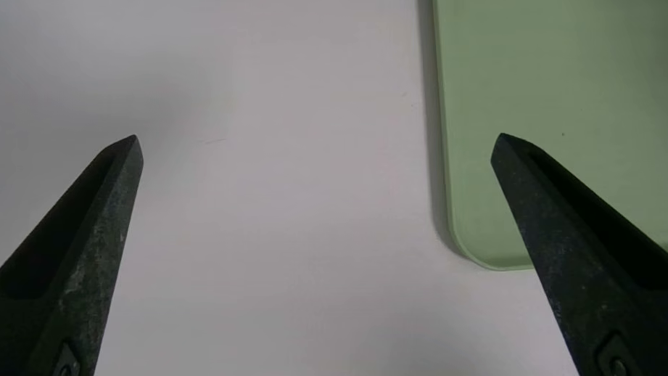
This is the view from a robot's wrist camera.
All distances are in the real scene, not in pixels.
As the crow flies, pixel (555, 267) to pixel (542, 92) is 10.4 inches.
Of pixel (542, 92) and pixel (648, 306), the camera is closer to pixel (648, 306).
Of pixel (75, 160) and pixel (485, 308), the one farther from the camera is pixel (485, 308).
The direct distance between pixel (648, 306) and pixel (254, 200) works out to 9.7 inches.
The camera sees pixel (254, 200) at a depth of 11.9 inches.
